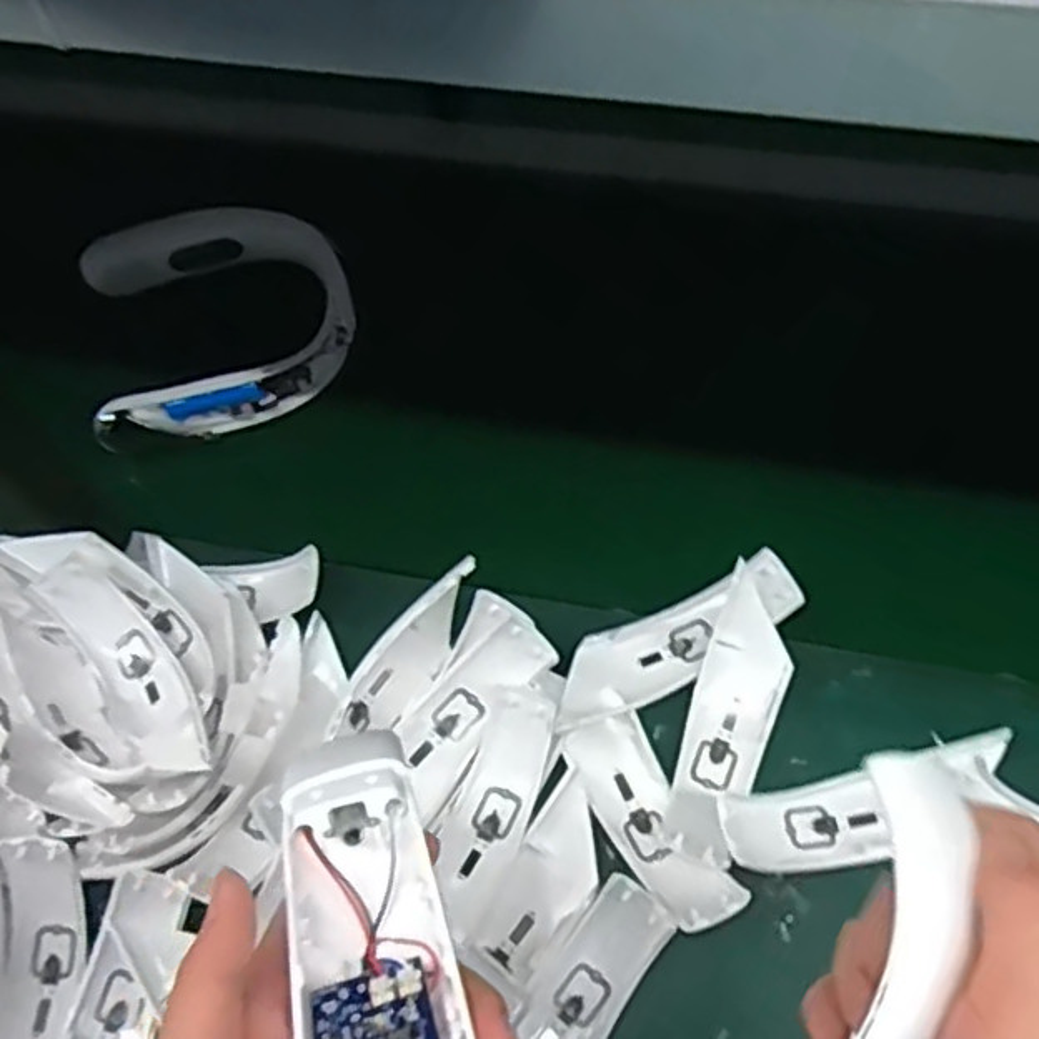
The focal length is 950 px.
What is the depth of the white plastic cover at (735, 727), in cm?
58.2
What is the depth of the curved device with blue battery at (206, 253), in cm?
76.8
